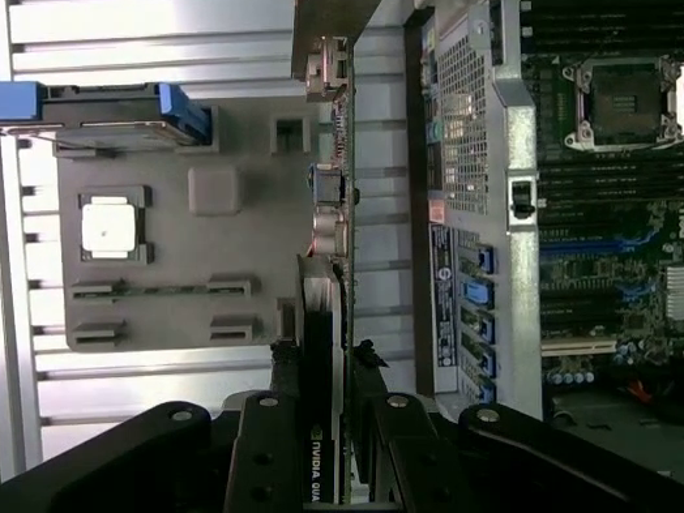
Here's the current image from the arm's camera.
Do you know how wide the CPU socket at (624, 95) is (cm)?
8.3 cm.
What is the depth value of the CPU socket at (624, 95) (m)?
0.417 m.
